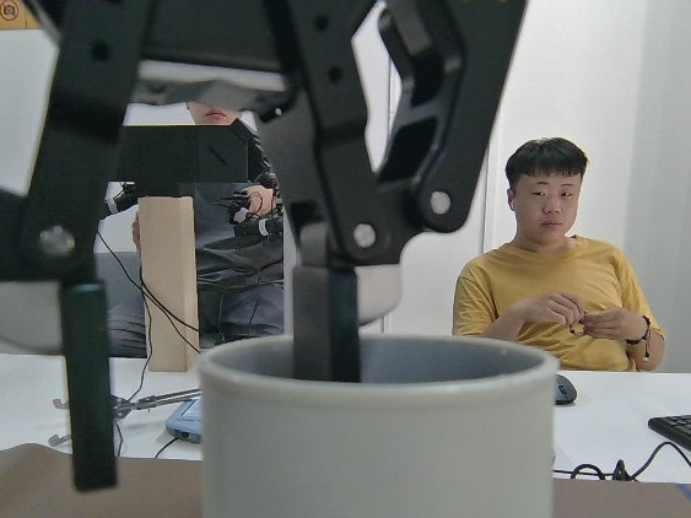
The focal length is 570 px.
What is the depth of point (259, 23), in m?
0.118
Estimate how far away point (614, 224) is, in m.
2.435
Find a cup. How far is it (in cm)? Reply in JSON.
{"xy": [406, 478], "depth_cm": 10.7}
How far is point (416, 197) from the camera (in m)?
0.141
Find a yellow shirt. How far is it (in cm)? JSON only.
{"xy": [594, 270], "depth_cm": 152.6}
